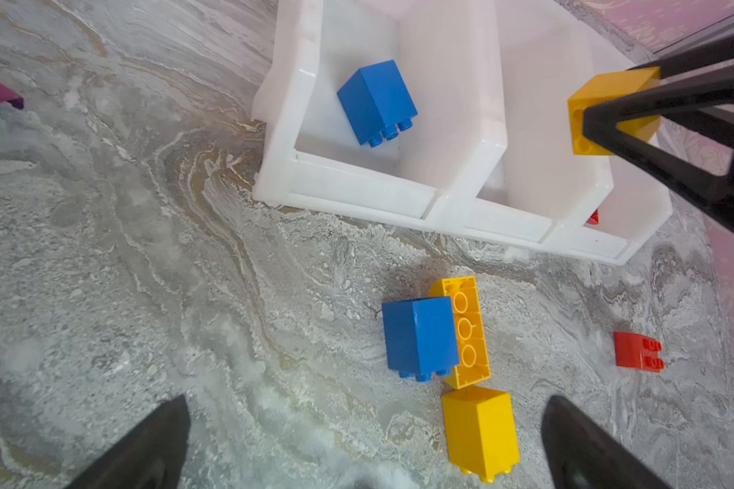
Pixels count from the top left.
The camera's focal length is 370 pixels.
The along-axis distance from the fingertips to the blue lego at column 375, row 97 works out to 0.17 metres.
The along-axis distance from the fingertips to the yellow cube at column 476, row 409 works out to 0.08 metres.
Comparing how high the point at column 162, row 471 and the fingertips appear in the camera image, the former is lower.
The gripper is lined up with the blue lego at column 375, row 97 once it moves 0.01 metres right and 0.04 metres up.
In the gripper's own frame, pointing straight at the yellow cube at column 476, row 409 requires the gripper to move down.
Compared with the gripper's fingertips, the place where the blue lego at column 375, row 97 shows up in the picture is higher.
